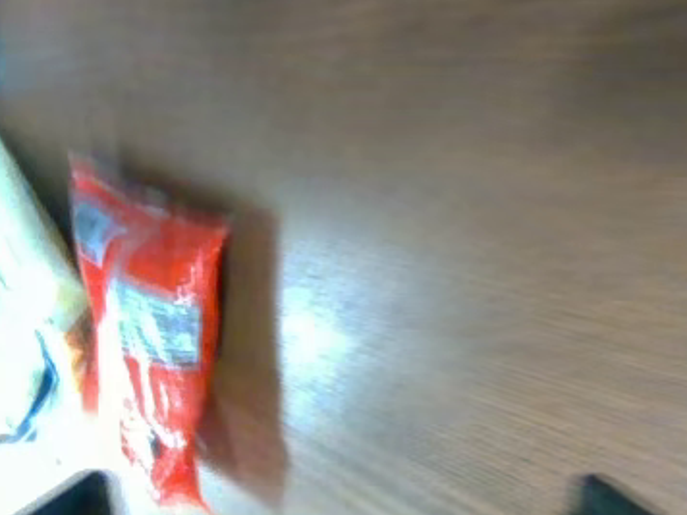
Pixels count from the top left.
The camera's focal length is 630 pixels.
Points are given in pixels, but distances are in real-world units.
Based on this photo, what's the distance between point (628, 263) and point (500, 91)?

~5.5 cm

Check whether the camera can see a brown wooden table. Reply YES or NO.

YES

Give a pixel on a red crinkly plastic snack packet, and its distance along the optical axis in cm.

(145, 346), 25.8 cm

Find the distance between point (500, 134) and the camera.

~16.9 cm

